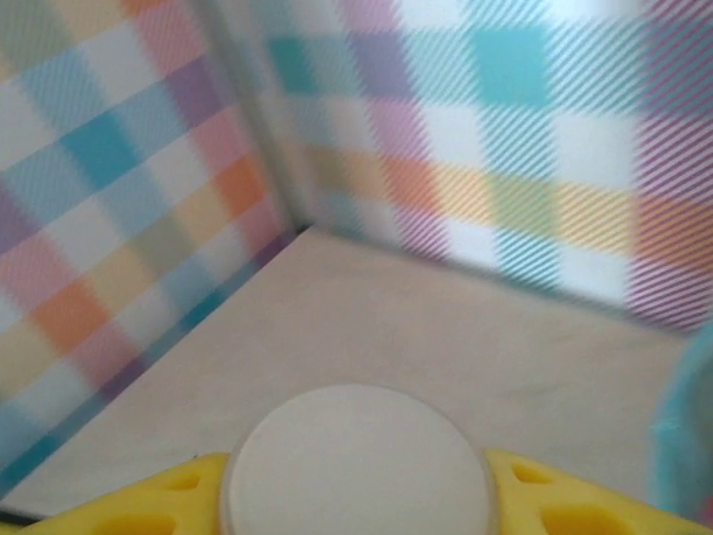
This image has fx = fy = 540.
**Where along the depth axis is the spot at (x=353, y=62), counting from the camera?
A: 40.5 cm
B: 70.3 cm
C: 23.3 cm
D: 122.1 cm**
B

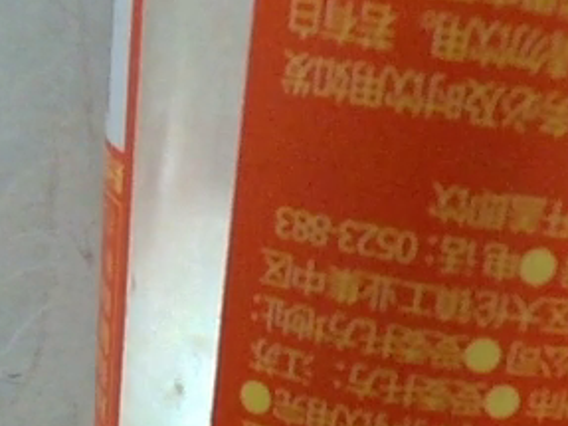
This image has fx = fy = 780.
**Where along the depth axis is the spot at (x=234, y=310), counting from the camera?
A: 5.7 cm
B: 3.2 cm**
A

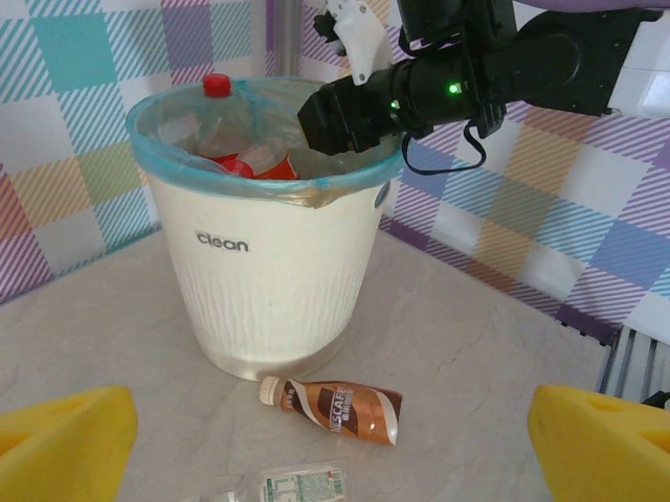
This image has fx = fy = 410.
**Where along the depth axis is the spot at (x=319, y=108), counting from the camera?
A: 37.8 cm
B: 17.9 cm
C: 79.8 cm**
A

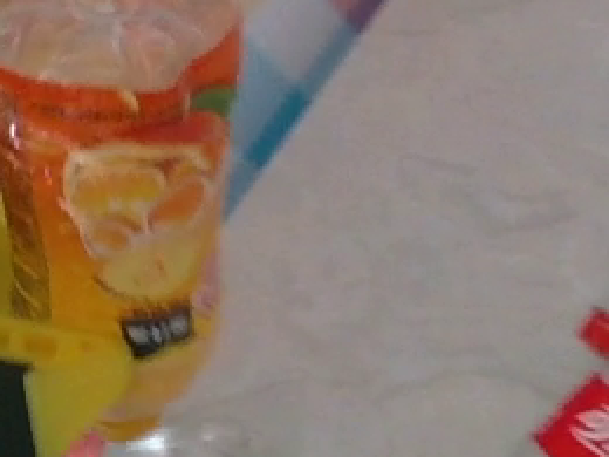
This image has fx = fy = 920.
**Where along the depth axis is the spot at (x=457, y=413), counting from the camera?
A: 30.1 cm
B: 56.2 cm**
B

